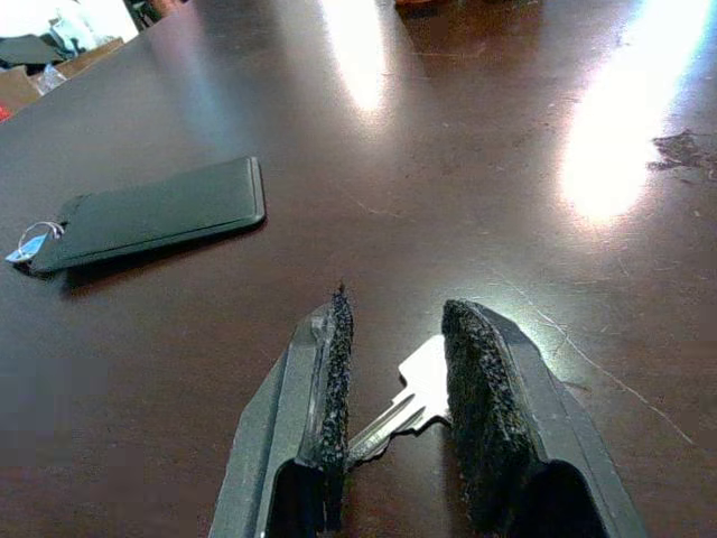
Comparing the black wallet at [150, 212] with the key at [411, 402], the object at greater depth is the black wallet.
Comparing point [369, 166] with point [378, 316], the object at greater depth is point [369, 166].
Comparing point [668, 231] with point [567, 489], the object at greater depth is point [668, 231].
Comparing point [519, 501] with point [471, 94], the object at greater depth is point [471, 94].
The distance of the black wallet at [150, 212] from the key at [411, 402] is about 167mm.
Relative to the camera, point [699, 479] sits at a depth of 104mm.
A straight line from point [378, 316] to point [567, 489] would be 96mm long.
